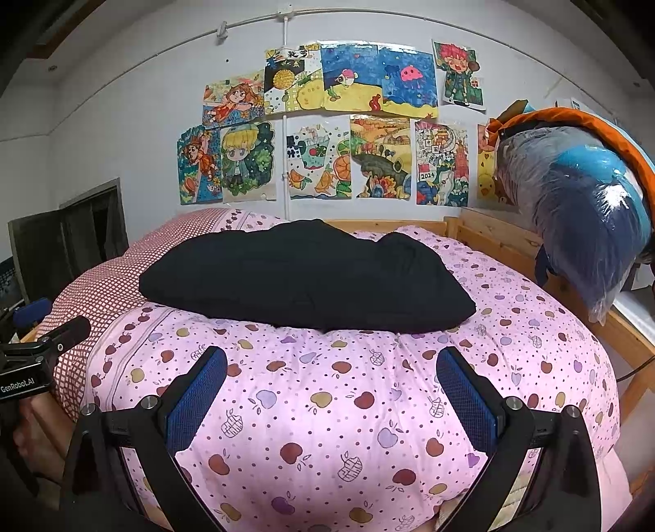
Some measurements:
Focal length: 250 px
### How much distance separates the camera from the spot at pixel [440, 465]?
0.16 m

### Which is closest to the camera between the spot at pixel [369, 207] and the spot at pixel [290, 263]?
The spot at pixel [290, 263]

### How far off is the spot at pixel [293, 382] from the spot at pixel [527, 200]?
0.61 m

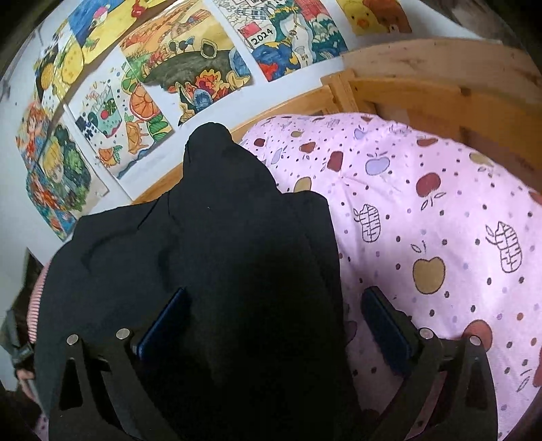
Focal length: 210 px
### How much distance separates the camera from the spot at pixel [304, 74]?
0.43 m

### Which is closest to the camera between the spot at pixel [445, 162] and the spot at pixel [374, 122]?
The spot at pixel [445, 162]

### How far off is the spot at pixel [191, 103] from the spot at pixel [374, 122]?
0.49 m

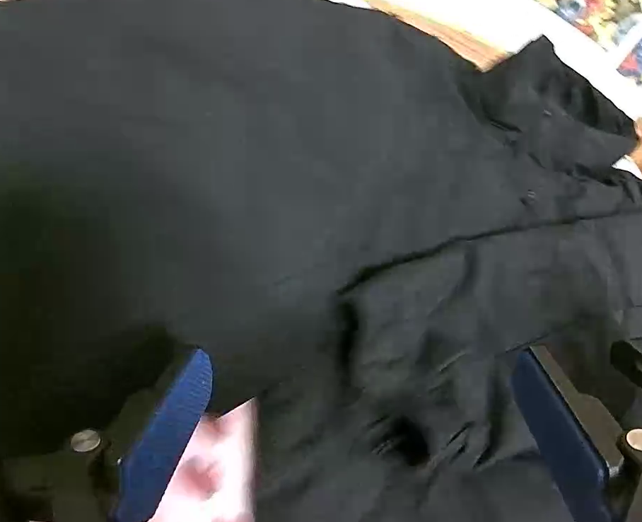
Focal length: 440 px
### How much distance separates the camera from the spot at pixel [446, 366]?
0.22 m

### Which is closest to the camera between the spot at pixel [532, 408] and the spot at pixel [588, 412]?
The spot at pixel [588, 412]

### How far off is the spot at pixel [409, 190] from the spot at pixel [588, 412]?
0.20 m

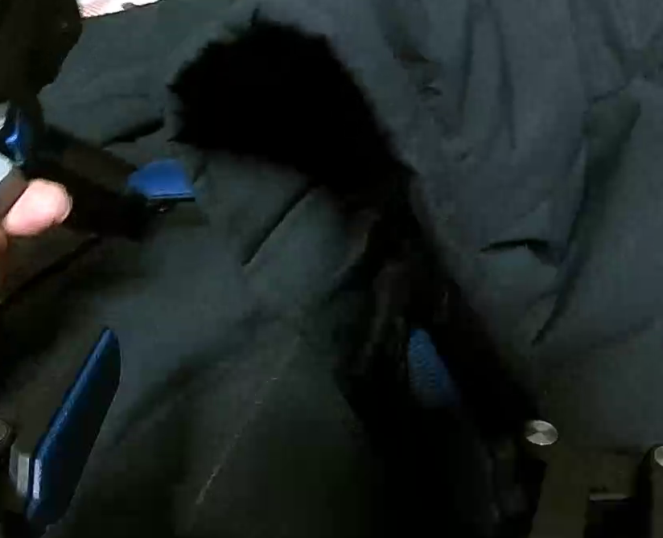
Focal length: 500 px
### How much distance separates the camera from the spot at pixel [162, 205]?
0.22 m

### Which is closest to the camera between the spot at pixel [1, 26] and the spot at pixel [179, 197]?
The spot at pixel [1, 26]

### How far off is the spot at pixel [162, 205] from the spot at pixel [115, 22]?
0.34 m

